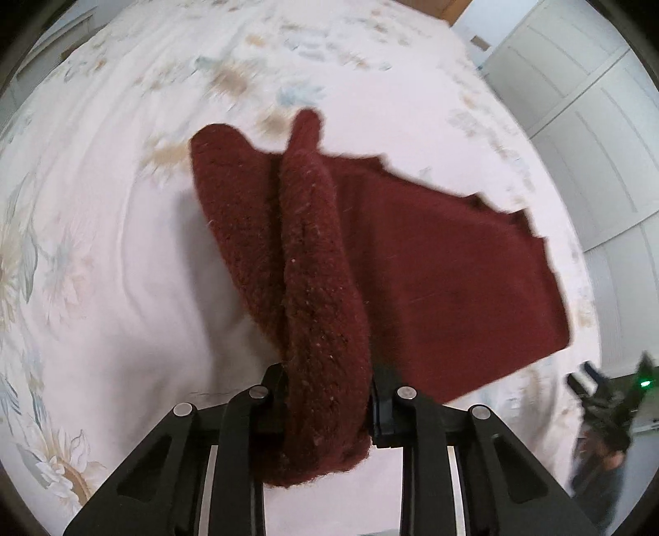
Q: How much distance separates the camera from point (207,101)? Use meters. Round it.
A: 0.22
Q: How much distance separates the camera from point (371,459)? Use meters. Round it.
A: 0.17
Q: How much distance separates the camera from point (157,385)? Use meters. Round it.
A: 0.14
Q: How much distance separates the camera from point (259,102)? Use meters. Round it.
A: 0.24
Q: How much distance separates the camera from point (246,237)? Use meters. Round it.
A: 0.12
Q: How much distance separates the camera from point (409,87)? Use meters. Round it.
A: 0.37
